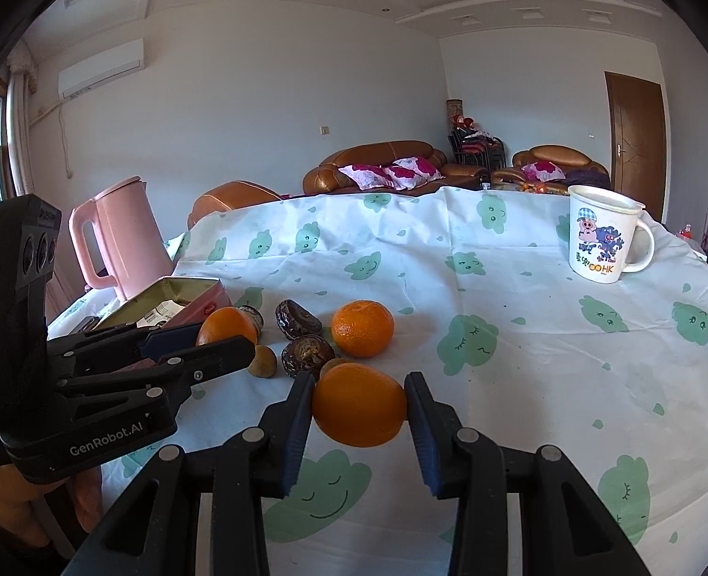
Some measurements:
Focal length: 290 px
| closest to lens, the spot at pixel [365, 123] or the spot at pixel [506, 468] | The spot at pixel [506, 468] |
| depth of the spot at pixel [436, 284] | 27.3 centimetres |
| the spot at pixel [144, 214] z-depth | 42.2 centimetres |
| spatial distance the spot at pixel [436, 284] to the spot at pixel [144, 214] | 51.5 centimetres |
